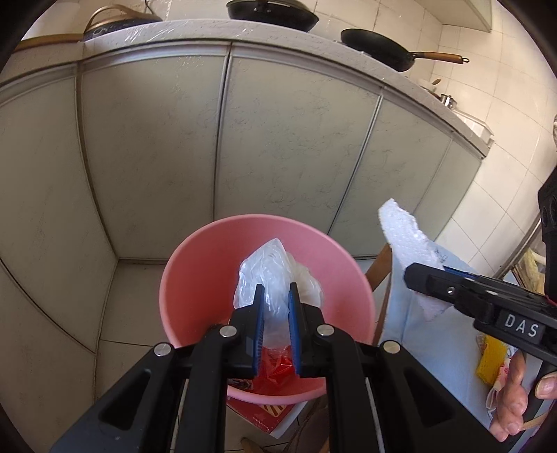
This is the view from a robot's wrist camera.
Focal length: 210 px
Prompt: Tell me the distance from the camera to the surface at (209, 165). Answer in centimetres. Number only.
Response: 49.9

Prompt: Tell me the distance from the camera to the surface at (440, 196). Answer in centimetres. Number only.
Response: 75.3

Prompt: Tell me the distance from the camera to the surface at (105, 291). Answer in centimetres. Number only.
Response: 53.1

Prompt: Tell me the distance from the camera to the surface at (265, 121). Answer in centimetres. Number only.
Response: 45.2

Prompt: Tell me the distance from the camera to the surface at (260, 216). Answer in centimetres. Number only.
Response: 28.1

